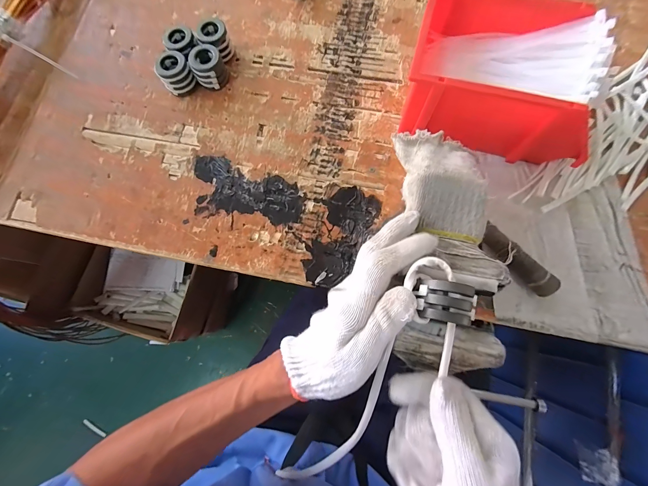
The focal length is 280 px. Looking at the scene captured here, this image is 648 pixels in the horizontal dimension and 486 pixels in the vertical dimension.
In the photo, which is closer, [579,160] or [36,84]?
[579,160]

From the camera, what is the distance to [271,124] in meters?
0.441

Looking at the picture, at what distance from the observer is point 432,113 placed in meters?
0.356

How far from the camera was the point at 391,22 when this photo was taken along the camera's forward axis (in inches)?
19.10

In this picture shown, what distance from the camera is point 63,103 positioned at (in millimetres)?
463

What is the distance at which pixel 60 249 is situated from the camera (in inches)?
30.62

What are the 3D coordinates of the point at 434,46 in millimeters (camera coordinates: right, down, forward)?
(152, -271, 393)

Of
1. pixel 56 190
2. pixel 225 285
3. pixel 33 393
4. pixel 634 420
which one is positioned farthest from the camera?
pixel 33 393

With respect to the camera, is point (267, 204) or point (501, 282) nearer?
point (501, 282)

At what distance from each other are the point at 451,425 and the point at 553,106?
0.342 m

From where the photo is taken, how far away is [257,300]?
1192 millimetres

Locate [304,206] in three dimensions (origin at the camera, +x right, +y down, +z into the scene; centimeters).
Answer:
(-2.7, -5.2, 40.7)

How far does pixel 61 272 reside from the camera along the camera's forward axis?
80.2 cm

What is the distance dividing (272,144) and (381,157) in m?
0.165

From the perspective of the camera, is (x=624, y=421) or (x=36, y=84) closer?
(x=36, y=84)

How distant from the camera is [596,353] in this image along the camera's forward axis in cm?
65.8

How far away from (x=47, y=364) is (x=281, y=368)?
1494mm

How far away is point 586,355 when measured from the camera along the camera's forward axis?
685 mm

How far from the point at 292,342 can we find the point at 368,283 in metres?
0.098

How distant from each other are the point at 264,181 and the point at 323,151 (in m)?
0.099

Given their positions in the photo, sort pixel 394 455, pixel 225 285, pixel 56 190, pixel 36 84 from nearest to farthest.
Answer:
pixel 394 455
pixel 56 190
pixel 36 84
pixel 225 285

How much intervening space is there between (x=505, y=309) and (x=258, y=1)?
63.6 cm

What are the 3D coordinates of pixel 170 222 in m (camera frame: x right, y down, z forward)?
(-0.223, -0.030, 0.413)
